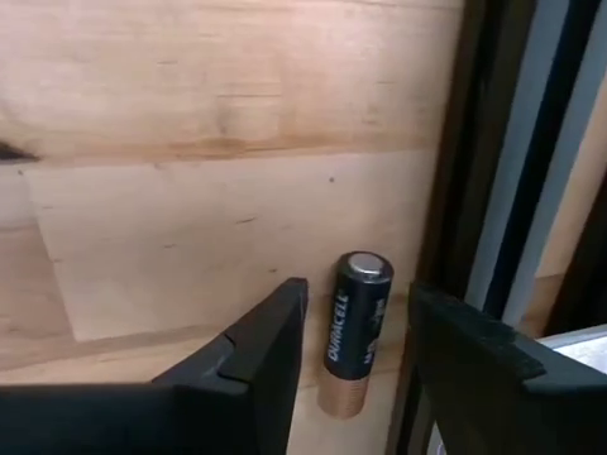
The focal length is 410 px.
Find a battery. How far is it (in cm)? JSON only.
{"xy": [362, 267], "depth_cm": 9.8}
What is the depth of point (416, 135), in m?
0.092
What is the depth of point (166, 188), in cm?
8.3
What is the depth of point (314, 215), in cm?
9.5
